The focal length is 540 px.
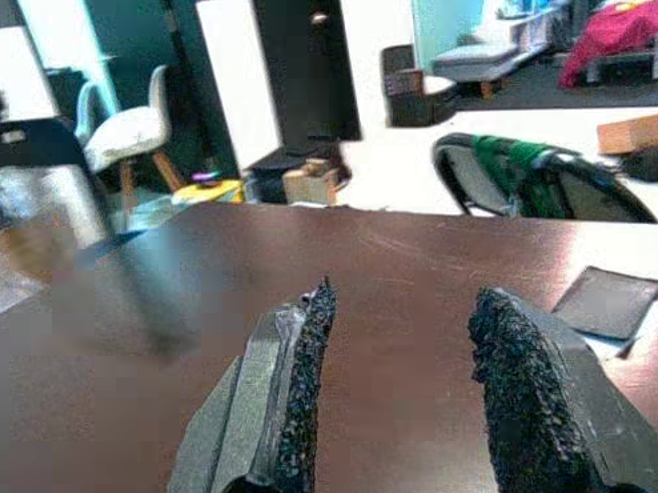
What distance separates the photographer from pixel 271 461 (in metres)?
0.072

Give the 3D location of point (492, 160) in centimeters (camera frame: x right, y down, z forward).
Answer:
(23.6, -12.4, 77.2)

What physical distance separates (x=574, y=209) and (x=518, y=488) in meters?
0.682

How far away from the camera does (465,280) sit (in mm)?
462

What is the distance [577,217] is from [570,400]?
685 millimetres

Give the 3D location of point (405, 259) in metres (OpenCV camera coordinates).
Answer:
(0.074, 0.012, 0.524)

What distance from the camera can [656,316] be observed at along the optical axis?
0.369 m

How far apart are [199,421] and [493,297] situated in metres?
0.062

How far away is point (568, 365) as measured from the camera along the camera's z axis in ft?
0.270

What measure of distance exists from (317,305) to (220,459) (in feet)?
0.120

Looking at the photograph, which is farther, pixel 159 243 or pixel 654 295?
pixel 159 243

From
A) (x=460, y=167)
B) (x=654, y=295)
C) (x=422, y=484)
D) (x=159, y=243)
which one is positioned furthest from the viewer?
(x=460, y=167)

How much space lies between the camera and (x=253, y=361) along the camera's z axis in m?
0.085

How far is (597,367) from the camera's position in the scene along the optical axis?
0.082m

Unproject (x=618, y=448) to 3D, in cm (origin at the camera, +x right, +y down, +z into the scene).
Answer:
(3.8, 2.6, 6.9)

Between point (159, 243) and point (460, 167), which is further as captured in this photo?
point (460, 167)

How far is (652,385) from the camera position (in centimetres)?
31.3

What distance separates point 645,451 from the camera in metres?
0.069

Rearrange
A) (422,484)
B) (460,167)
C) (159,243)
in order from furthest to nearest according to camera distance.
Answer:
(460,167) → (159,243) → (422,484)

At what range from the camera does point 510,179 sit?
75.4 cm

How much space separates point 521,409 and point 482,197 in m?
0.827
